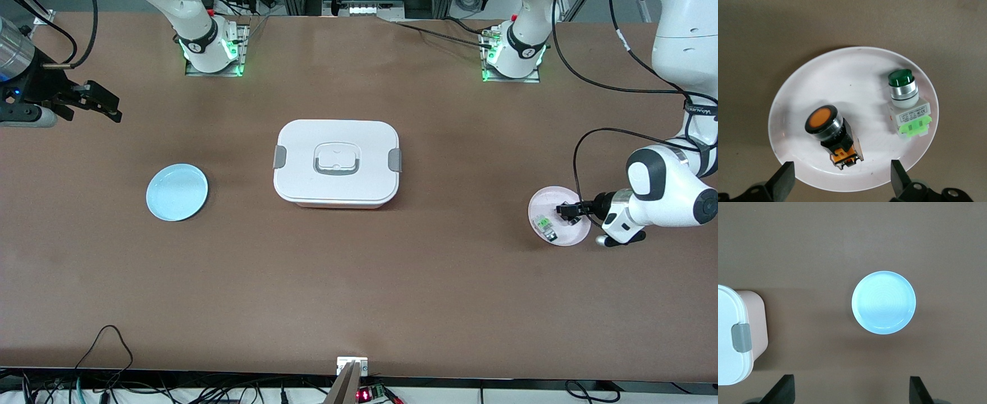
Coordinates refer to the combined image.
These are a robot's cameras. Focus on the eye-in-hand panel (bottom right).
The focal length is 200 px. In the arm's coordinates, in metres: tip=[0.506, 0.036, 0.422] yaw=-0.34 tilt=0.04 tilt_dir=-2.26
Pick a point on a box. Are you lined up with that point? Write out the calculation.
Box: pixel (724, 334)
Spot straight below the gripper: (864, 307)
Offset right in the image ≈ -0.314 m
Offset up in the image ≈ -0.037 m
Image right, in the arm's axes = (cos(yaw), sin(yaw)) = (cos(-0.34), sin(-0.34)) = (0.943, -0.333)
Image up, in the arm's axes = (-sin(yaw), cos(yaw)) = (0.333, 0.943)
Move = offset right × image right + offset up × image up = -0.314 × (0.943, -0.333) + (-0.037) × (0.333, 0.943) = (-0.308, 0.070) m
Goal = tip + move = (0.506, 0.036) + (-0.308, 0.070) = (0.198, 0.106) m
Length of the move = √((-0.308)² + 0.070²) = 0.316 m
Lined up (within 0.02 m)? 0.316 ≥ 0.02, so no
